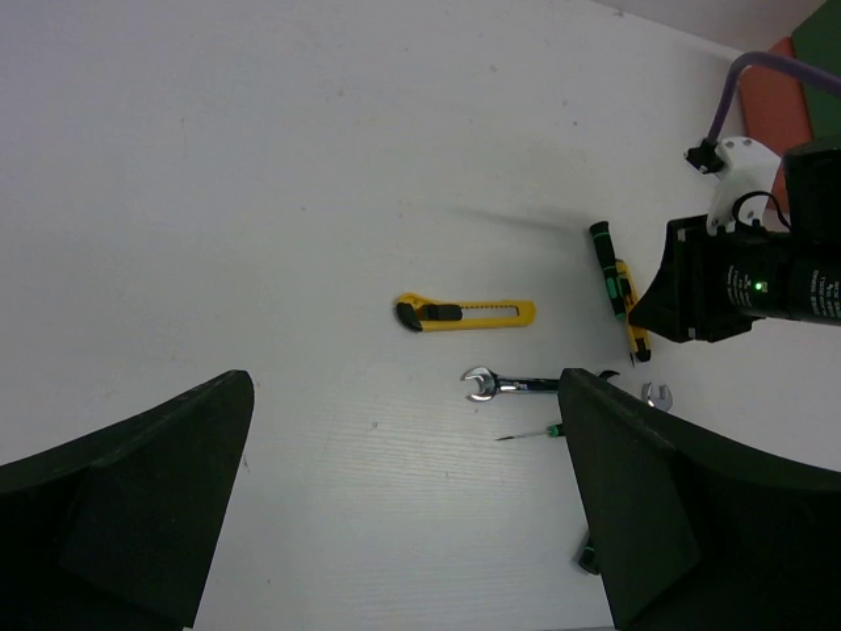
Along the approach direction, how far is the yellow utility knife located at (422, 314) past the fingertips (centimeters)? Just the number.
18.6
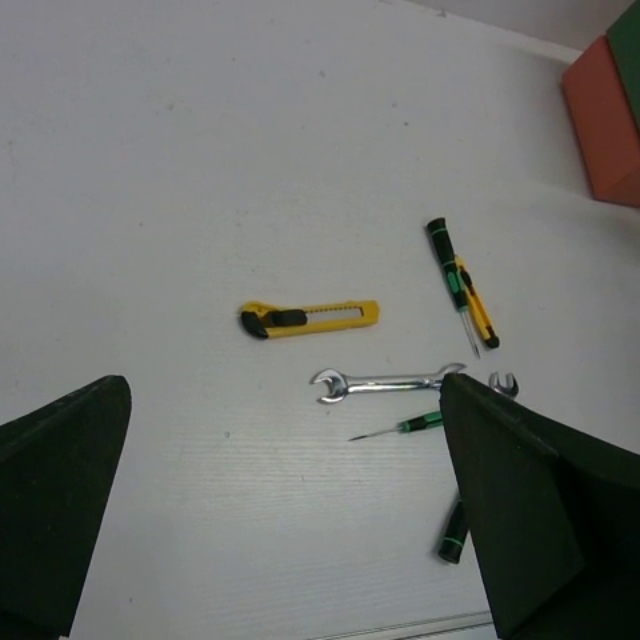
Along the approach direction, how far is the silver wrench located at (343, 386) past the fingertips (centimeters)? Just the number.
15.5
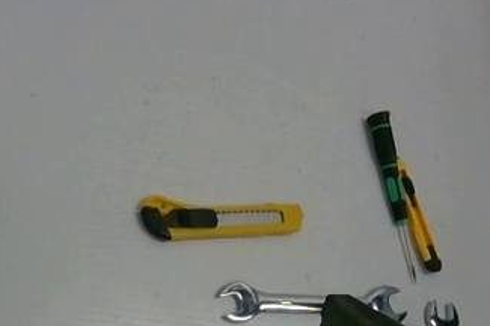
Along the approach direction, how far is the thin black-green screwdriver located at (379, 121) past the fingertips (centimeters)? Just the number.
30.9
